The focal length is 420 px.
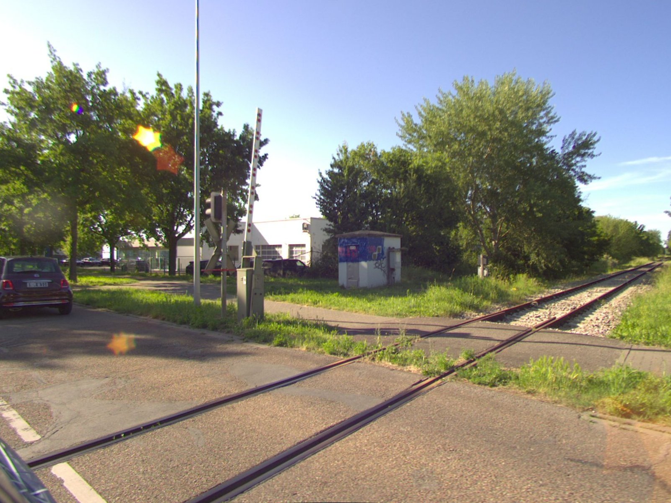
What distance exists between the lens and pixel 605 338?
317 inches

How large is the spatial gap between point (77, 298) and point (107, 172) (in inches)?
568

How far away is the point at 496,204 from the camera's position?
108 feet

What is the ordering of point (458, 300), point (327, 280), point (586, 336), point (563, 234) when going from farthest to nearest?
point (563, 234) → point (327, 280) → point (458, 300) → point (586, 336)

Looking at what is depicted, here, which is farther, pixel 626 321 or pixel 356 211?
pixel 356 211

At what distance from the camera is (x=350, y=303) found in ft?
40.9

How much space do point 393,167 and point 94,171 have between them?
63.9ft

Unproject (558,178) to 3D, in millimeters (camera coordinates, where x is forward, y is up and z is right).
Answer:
(35353, 5988, 18890)

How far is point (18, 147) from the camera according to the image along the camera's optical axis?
786 inches

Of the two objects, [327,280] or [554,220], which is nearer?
[327,280]

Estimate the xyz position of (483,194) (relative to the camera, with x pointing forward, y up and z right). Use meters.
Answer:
(34.83, 4.63, 12.34)

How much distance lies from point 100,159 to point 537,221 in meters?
30.1

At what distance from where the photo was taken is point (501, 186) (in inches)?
1375

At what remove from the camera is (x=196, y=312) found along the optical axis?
31.9 ft

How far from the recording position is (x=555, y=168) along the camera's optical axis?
1357 inches

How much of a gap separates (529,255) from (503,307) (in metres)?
32.0

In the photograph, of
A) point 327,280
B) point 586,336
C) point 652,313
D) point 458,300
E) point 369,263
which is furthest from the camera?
point 327,280

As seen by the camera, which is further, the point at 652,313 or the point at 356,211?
the point at 356,211

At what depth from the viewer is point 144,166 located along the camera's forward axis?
2237cm

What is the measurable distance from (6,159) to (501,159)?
29797 millimetres

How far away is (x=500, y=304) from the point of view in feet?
45.4

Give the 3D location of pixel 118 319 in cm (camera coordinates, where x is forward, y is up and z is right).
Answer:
(1023, -160, -529)

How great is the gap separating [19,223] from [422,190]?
27.7m
